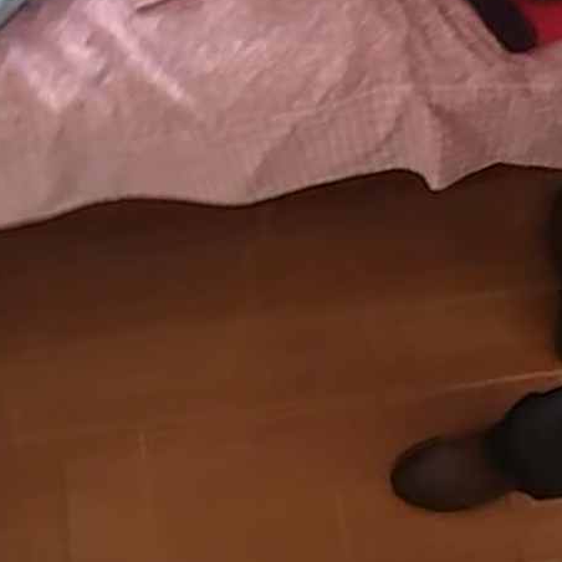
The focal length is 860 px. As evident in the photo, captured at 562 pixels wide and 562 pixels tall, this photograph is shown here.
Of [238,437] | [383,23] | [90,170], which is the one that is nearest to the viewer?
[383,23]

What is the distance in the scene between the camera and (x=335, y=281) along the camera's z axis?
1314 mm

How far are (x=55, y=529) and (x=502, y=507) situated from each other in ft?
2.052

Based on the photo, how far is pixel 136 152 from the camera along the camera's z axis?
2.720 feet

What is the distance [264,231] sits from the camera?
132.6cm

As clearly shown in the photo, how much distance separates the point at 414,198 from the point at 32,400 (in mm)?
638

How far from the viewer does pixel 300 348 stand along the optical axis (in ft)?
4.197

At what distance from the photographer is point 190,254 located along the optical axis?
4.360ft

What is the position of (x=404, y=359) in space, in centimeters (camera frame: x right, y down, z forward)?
(18.1, 11.3, 126.5)

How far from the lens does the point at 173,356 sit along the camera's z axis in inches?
50.75

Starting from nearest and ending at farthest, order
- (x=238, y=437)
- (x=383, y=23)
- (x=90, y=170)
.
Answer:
(x=383, y=23), (x=90, y=170), (x=238, y=437)

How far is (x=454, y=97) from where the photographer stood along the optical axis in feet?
2.617

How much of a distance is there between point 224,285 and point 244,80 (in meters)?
0.568

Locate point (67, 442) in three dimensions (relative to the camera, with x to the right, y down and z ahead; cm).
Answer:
(-30.3, 22.6, 126.0)

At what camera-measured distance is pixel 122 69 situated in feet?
2.551

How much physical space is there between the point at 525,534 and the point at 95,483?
60.4 cm

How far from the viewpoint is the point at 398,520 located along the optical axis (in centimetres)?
121.9

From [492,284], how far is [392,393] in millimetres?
227

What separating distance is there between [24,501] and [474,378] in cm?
66.5

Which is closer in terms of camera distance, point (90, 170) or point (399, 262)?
point (90, 170)

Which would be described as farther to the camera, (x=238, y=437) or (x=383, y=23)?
(x=238, y=437)

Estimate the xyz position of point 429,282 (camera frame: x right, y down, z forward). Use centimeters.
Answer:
(22.4, 0.1, 129.6)

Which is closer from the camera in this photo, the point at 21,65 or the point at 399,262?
the point at 21,65
